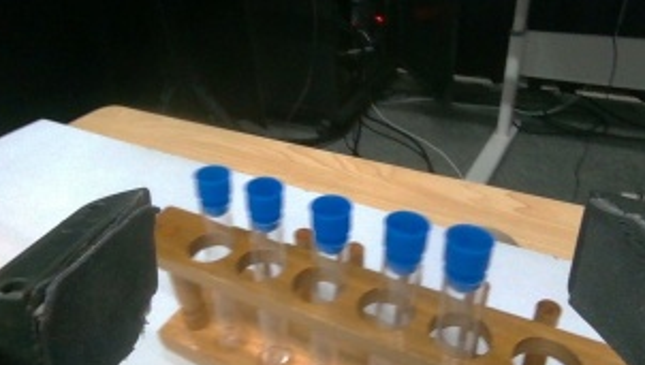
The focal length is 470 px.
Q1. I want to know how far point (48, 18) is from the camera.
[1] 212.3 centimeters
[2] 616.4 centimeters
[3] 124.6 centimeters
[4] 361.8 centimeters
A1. [3] 124.6 centimeters

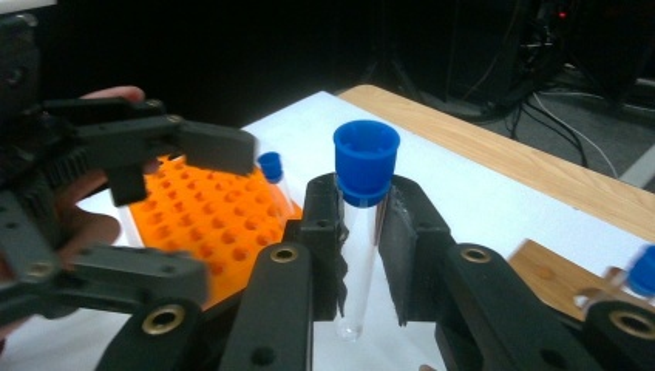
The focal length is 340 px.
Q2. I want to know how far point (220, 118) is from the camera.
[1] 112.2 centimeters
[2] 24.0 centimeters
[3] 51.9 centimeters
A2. [1] 112.2 centimeters

